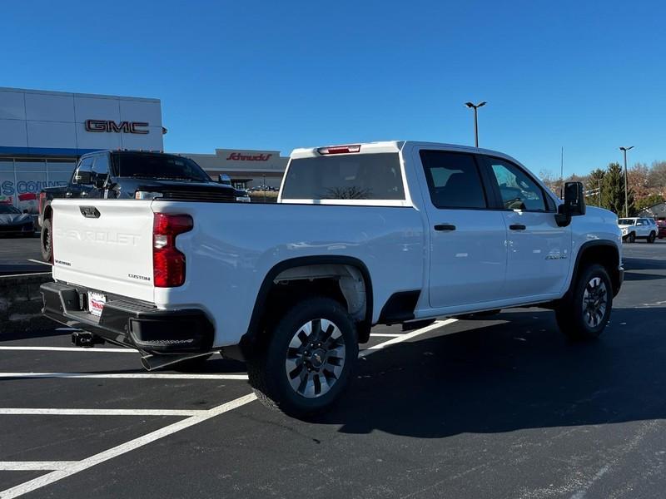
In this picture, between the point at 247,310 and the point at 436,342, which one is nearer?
the point at 247,310

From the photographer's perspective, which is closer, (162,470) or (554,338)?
(162,470)

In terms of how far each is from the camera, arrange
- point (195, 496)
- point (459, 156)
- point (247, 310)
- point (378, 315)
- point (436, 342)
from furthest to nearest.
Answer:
point (436, 342) > point (459, 156) > point (378, 315) > point (247, 310) > point (195, 496)

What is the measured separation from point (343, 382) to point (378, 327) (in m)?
3.37

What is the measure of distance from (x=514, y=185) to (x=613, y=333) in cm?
257

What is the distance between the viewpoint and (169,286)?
3471 millimetres

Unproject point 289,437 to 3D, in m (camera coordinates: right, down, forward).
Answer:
(-0.29, 1.27, 3.88)

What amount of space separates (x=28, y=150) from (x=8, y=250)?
15.3 metres

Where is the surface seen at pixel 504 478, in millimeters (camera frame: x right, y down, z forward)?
(973, 1304, 3281)

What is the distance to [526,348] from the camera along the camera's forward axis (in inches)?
250

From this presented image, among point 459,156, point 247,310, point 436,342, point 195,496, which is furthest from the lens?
point 436,342

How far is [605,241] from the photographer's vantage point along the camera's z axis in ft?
22.0

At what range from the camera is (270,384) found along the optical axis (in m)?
3.92

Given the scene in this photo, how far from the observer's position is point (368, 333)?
4.65 m

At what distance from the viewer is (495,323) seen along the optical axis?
7859 millimetres

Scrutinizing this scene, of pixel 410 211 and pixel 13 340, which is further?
pixel 13 340

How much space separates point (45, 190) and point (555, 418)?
10.6 metres

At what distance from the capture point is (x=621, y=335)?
6945 millimetres

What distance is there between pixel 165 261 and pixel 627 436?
3244 mm

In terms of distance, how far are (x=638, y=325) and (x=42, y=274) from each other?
7946 mm

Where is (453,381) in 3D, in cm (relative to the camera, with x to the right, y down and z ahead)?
(107, 117, 513)

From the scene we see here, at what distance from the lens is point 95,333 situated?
403 cm

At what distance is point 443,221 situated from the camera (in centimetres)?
494
